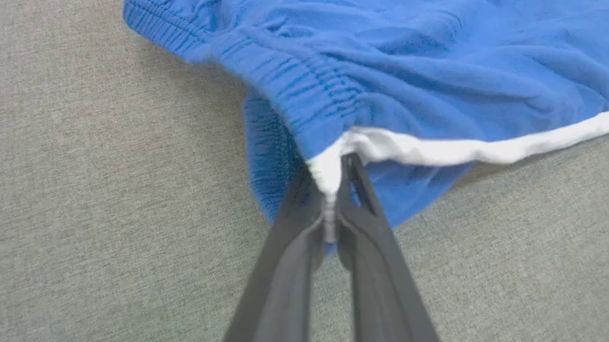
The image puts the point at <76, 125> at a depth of 18.1 cm.
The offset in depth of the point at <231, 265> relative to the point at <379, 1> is -3.7 cm.
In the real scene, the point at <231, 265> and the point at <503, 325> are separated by 13.1 cm, point to point.
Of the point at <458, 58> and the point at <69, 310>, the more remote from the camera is the point at <458, 58>.
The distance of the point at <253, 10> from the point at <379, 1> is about 8.4 cm.
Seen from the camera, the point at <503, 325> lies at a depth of 17.7 cm.
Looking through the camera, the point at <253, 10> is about 16.0 cm away.
